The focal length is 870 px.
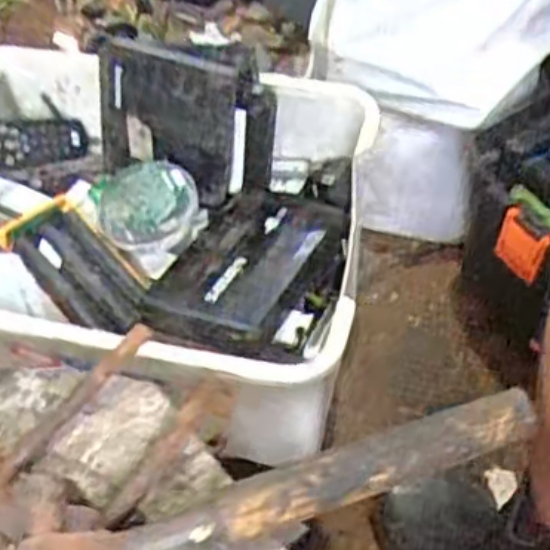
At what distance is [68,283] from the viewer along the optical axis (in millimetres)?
784

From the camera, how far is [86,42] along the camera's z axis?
1.238 m

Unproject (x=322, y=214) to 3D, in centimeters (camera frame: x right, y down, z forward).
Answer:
(4.6, -5.7, 82.8)

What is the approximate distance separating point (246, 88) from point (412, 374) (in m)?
0.361

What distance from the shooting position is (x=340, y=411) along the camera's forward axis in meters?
0.937

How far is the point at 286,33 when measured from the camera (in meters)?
1.337

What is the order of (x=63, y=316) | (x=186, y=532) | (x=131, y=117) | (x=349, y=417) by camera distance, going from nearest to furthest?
1. (x=186, y=532)
2. (x=63, y=316)
3. (x=131, y=117)
4. (x=349, y=417)

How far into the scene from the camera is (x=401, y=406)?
938 millimetres

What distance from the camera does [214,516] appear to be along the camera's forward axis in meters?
0.479

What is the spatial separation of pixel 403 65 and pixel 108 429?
1.677 ft

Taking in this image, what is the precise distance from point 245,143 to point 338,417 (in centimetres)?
31.4

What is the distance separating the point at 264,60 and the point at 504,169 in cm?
55.6

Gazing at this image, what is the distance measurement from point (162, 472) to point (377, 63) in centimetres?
52.1

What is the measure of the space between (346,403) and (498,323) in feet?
0.618

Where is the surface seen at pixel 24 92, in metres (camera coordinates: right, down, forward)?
(-0.250, -0.182, 0.923)

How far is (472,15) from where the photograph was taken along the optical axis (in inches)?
33.29

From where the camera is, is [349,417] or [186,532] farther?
[349,417]

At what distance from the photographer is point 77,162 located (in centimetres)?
94.1

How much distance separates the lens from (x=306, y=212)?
0.827 meters

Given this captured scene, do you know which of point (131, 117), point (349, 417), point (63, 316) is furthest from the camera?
point (349, 417)

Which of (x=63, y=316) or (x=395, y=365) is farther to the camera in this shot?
(x=395, y=365)

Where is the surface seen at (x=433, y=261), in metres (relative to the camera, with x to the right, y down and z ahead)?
(0.190, -0.016, 1.029)
